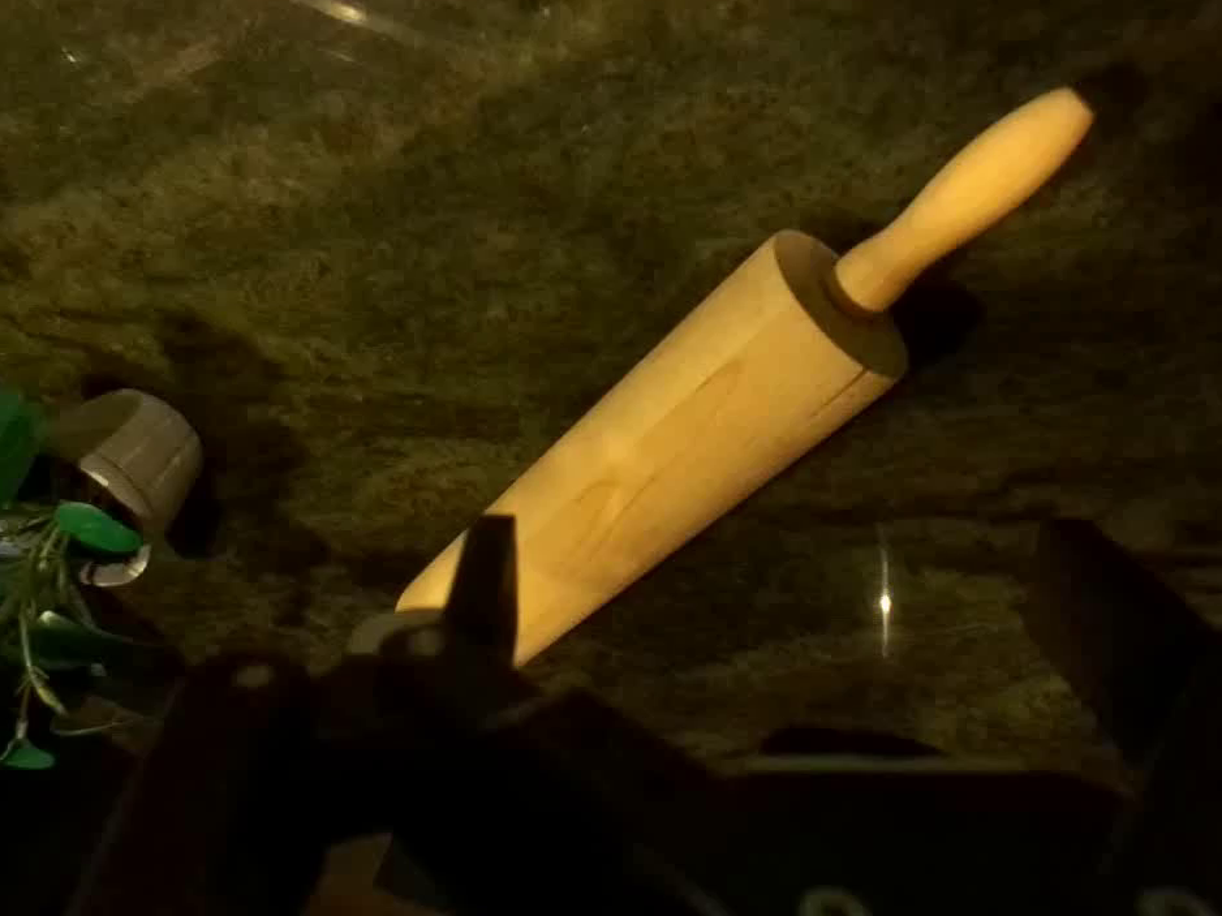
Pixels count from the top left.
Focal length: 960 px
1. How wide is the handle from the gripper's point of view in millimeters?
The width of the handle is 21 mm.
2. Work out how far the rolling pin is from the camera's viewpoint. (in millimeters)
From where the picture was taken, the rolling pin is about 295 mm away.
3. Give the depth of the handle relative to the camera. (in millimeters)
The handle lies at roughly 267 mm from the camera.
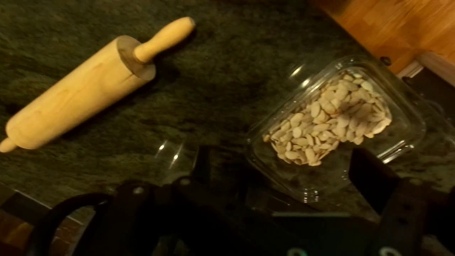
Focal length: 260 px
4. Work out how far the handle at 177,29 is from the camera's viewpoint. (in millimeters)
From where the picture was taken, the handle at 177,29 is about 292 mm away.
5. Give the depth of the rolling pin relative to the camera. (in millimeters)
The rolling pin lies at roughly 306 mm from the camera.
